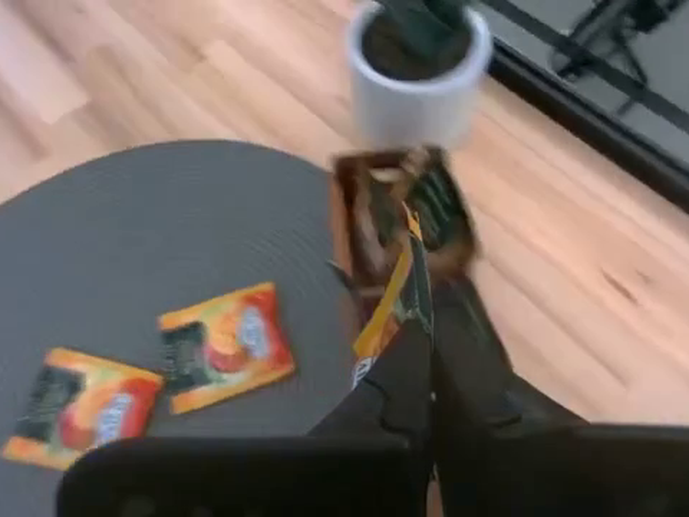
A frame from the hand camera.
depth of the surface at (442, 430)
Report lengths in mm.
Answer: About 82 mm
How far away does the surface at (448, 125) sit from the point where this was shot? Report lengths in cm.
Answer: About 32.3 cm
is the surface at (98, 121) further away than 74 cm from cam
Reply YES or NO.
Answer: NO
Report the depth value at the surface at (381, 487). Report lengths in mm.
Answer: About 35 mm
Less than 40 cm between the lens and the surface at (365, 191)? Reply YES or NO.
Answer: YES
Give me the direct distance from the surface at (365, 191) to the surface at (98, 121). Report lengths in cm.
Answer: About 25.3 cm
